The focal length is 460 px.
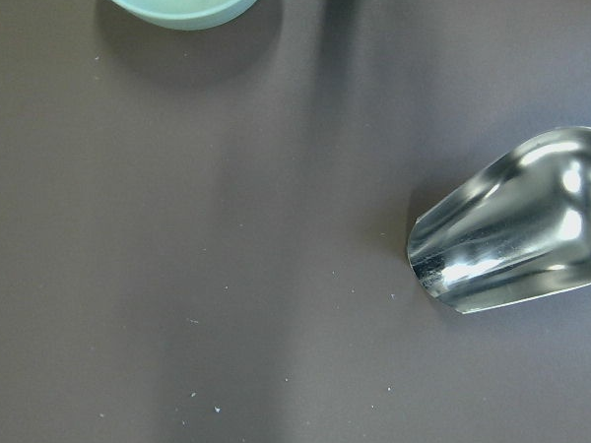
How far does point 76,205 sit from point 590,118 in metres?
0.361

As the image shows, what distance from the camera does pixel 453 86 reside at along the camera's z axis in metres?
0.313

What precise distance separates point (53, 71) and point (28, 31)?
36mm

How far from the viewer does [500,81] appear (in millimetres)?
312

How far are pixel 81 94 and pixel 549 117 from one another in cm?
32.7

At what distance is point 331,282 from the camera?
0.312 metres

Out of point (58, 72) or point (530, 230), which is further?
point (58, 72)

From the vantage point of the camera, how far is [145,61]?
1.056ft

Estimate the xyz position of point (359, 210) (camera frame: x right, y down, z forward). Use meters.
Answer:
(0.044, -0.008, 0.313)

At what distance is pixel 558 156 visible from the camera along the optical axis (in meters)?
0.282

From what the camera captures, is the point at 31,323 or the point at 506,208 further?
the point at 31,323

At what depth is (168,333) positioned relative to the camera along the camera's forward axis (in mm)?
315

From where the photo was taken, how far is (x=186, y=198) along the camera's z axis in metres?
0.317

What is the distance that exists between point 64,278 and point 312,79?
22.1 cm

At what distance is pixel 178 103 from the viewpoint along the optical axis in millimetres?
320

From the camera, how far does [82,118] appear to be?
32.2 cm

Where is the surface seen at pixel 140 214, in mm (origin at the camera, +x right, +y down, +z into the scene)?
(-108, -5, 318)

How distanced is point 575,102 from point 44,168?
1.222 feet

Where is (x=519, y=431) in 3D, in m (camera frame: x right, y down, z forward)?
(0.150, 0.141, 0.304)

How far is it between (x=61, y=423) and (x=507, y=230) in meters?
0.326
